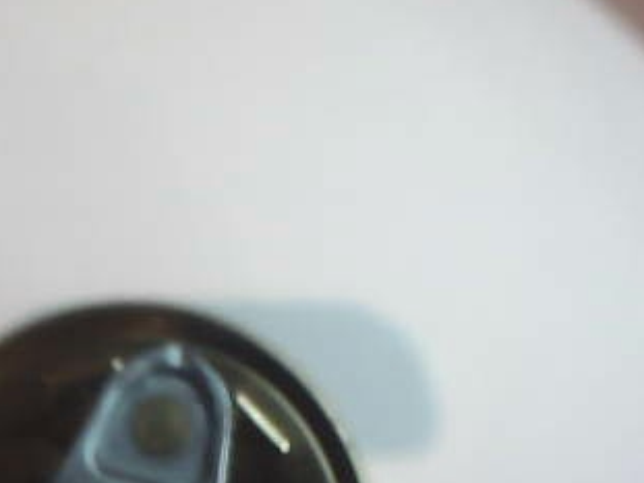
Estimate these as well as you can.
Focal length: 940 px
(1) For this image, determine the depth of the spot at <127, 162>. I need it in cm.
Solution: 18.7
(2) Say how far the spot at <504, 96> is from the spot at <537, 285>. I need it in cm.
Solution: 3.9
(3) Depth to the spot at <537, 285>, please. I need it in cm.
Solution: 18.3
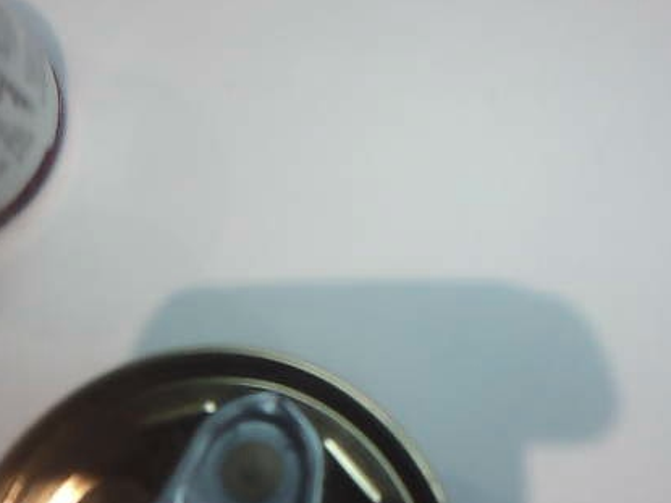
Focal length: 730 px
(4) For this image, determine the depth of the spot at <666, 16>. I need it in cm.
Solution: 14.1
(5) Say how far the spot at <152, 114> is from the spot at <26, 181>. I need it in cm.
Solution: 2.8
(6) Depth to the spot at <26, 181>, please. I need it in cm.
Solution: 14.1
